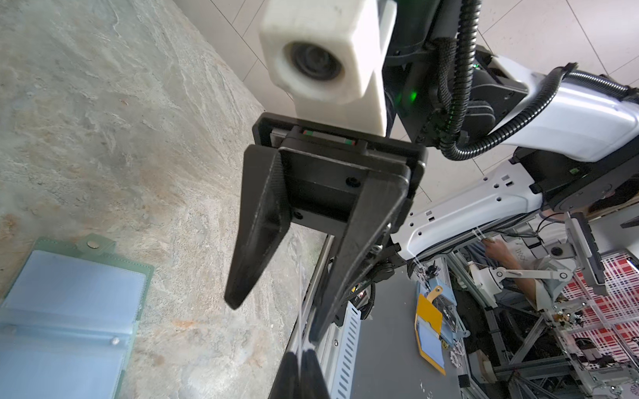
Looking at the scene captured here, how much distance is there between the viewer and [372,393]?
442mm

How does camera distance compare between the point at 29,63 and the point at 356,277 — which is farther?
the point at 29,63

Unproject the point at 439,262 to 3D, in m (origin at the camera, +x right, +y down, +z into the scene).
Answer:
(0.479, 0.244, 1.081)

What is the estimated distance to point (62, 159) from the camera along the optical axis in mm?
274

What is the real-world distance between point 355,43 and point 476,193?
15.10 inches

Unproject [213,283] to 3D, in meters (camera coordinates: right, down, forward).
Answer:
(-0.145, 0.106, 0.334)

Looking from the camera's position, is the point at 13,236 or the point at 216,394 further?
the point at 216,394

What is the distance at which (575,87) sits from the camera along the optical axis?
0.247 meters

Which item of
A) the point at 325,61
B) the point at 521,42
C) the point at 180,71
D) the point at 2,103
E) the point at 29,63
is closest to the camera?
the point at 325,61

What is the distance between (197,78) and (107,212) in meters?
0.358

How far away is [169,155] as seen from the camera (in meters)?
0.386

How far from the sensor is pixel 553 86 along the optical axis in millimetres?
227

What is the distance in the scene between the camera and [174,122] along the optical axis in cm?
42.8

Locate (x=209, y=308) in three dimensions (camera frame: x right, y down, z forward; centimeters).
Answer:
(-14.1, 13.0, 31.3)

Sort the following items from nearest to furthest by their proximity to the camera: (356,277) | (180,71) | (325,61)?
(325,61), (356,277), (180,71)

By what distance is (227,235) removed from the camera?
389 mm

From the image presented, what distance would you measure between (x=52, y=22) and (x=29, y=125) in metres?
0.192

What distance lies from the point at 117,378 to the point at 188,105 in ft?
1.355

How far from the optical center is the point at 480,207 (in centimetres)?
38.8

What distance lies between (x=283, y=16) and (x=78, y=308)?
0.286 metres

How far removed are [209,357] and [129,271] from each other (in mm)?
128

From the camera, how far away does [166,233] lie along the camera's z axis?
0.321m

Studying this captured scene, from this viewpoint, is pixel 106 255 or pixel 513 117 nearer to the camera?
pixel 513 117
